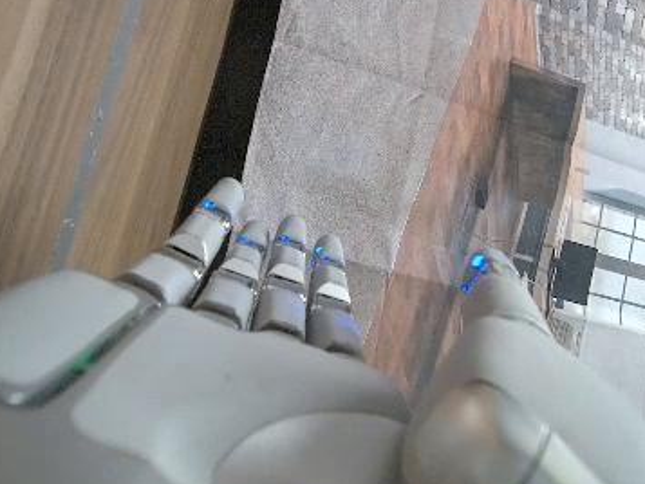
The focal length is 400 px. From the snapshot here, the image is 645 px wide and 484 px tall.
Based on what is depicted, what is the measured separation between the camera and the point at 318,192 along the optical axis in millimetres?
486

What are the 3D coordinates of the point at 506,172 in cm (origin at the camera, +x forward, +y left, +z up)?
(52.0, -25.0, 8.7)

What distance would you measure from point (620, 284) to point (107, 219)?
2.060 feet

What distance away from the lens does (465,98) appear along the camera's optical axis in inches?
20.36

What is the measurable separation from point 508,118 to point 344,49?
0.778ft

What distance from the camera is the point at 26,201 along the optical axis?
212 mm

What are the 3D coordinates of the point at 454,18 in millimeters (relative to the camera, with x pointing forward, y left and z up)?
(520, -178, 277)

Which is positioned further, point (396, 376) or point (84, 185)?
point (396, 376)

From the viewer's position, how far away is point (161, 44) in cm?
32.7

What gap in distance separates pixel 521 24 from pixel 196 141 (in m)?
0.463

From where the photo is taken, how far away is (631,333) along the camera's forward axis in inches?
21.05

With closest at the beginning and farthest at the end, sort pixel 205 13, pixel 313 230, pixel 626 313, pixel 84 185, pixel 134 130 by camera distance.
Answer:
pixel 84 185
pixel 134 130
pixel 205 13
pixel 313 230
pixel 626 313

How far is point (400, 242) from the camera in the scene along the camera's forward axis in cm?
49.7

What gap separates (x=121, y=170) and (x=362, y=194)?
269 mm

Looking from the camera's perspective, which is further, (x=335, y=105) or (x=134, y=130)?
(x=335, y=105)

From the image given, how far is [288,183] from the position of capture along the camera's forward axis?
0.481 meters

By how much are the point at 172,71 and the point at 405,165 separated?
280 millimetres

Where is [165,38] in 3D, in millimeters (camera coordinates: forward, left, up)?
(331, 125, 151)

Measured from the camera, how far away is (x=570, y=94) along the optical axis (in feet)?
1.765

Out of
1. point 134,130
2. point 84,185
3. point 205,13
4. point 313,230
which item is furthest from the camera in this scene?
point 313,230

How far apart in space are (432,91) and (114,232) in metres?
0.398

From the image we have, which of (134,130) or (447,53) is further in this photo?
(447,53)

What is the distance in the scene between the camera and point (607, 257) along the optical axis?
1.756ft
